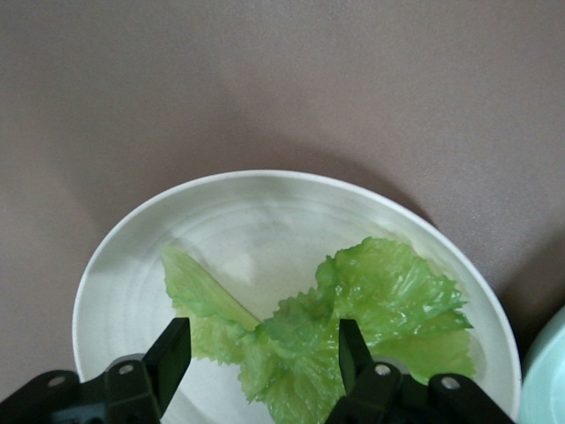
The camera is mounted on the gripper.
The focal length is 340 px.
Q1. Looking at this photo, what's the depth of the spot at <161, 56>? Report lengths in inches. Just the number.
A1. 6.5

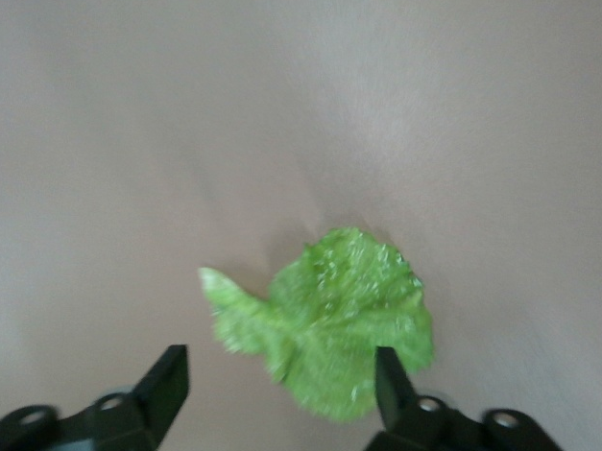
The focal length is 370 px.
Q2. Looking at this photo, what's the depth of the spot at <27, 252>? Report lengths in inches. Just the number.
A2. 13.3

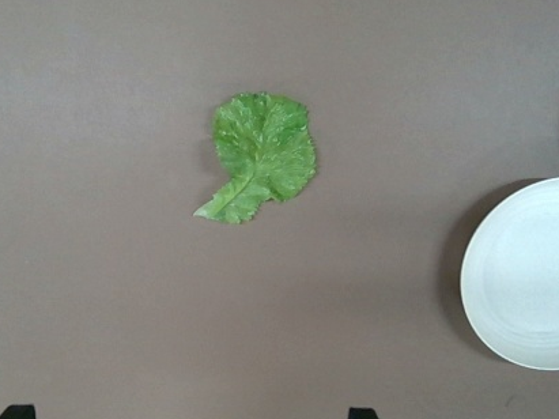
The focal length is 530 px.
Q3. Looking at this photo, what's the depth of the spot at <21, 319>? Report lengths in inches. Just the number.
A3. 24.4

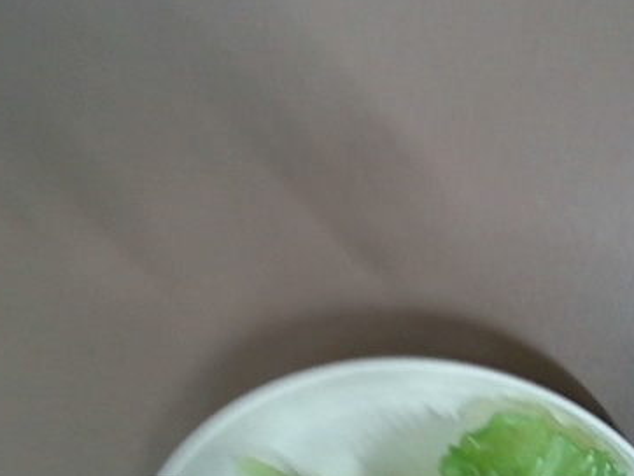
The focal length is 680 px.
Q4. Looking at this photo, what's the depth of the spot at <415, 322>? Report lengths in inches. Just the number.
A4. 10.2

